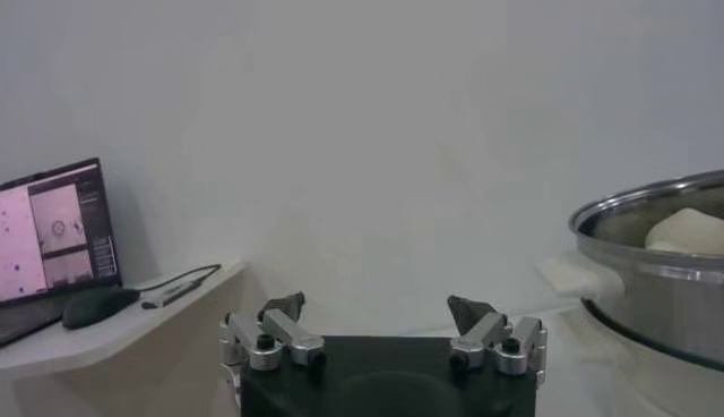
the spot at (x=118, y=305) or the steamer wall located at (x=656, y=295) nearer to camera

the steamer wall located at (x=656, y=295)

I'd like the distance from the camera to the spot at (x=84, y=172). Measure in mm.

702 millimetres

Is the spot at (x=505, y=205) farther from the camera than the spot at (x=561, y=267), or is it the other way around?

the spot at (x=505, y=205)

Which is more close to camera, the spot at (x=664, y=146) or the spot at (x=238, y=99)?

the spot at (x=664, y=146)

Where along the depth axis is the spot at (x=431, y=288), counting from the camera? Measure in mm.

689 millimetres

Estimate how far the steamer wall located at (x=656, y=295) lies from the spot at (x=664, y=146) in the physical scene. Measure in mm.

466 millimetres

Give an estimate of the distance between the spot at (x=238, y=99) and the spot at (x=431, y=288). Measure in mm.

508 millimetres

